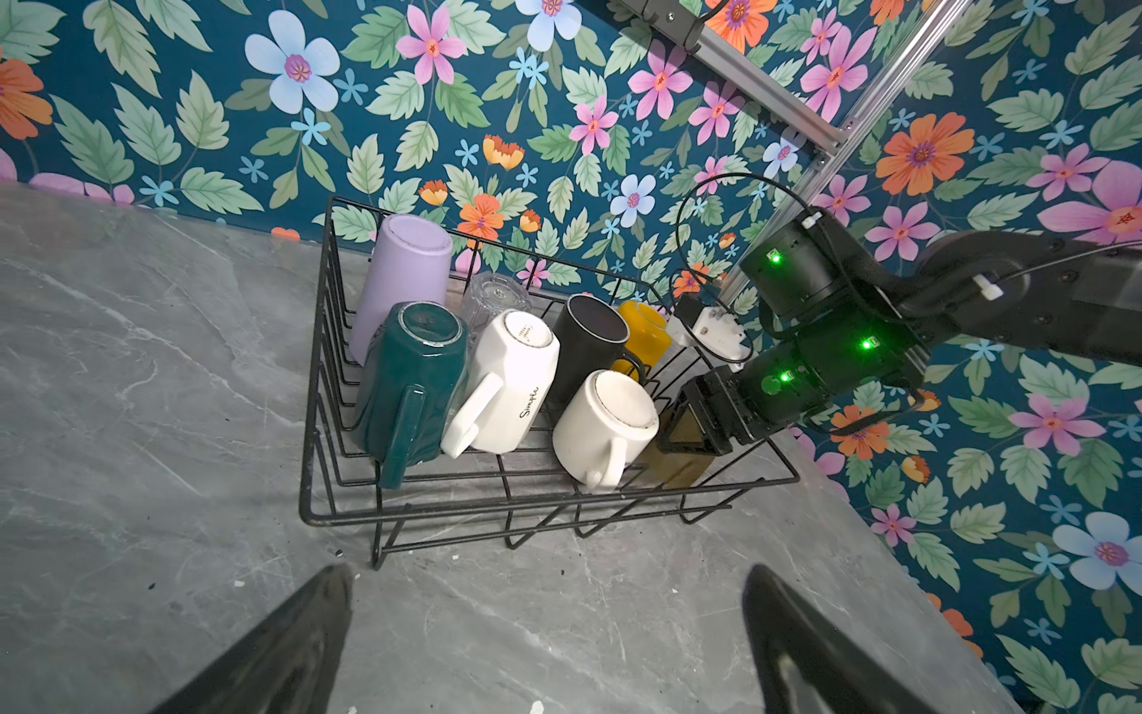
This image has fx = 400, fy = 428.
Not the pixel distance, the real one: how far is the lilac tumbler at x=406, y=276 from the dark green mug at x=418, y=350, in m? Just the number.

0.091

Would you mind estimating how wide the dark green mug at x=418, y=350 is, in m? Just the number.

0.070

Give an estimate of the overall length of the white mug at x=608, y=422. (Unit: m) Just the number.

0.109

Am I right that the white mug at x=608, y=422 is wider than 0.04 meters? Return a boolean.

true

Which one is less deep in the scene, the glossy black mug at x=592, y=331 or the white mug at x=608, y=422?

white mug

which of the lilac tumbler and the dark green mug at x=418, y=350 does the camera see from farther away

lilac tumbler

